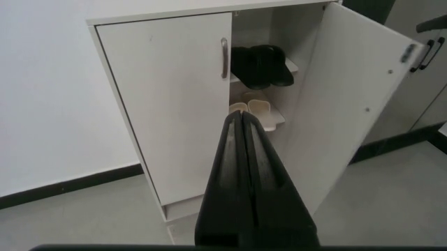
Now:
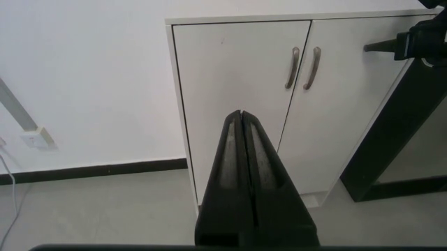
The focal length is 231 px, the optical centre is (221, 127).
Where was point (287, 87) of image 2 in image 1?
[223, 77]
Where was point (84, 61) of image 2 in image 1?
[11, 73]
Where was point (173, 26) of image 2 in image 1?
[96, 26]
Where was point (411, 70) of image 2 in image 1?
hidden
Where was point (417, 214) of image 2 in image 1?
[361, 179]
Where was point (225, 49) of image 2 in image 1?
[155, 46]
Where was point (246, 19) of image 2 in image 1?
[169, 15]
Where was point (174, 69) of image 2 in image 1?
[106, 70]
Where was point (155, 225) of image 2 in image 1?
[120, 235]
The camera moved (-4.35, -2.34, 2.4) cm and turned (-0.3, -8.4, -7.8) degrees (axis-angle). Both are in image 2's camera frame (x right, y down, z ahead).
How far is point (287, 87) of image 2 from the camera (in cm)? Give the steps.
In image 1: (223, 77)
Lens distortion: small
Without the rotation = (223, 77) rotated by (0.3, 8.4, 7.8) degrees = (264, 78)
Parallax in x = 264 - 287 = -23 px
Pixels from centre = 264 - 221 = 43 px
Depth = (focal length * move right - pixels from centre * move ahead) / parallax = (231 * (-4.35) - 43 * 2.4) / (-23) = (-1004.85 - 103.2) / (-23) = -1108.05 / (-23) = 48.2 cm
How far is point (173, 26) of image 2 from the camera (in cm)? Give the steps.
In image 1: (96, 26)
Lens distortion: small
Without the rotation = (96, 26) rotated by (0.3, 8.4, 7.8) degrees = (150, 18)
Parallax in x = 150 - 173 = -23 px
Pixels from centre = 150 - 221 = -71 px
Depth = (focal length * move right - pixels from centre * move ahead) / parallax = (231 * (-4.35) - (-71) * 2.4) / (-23) = (-1004.85 - (-170.4)) / (-23) = -834.45 / (-23) = 36.3 cm
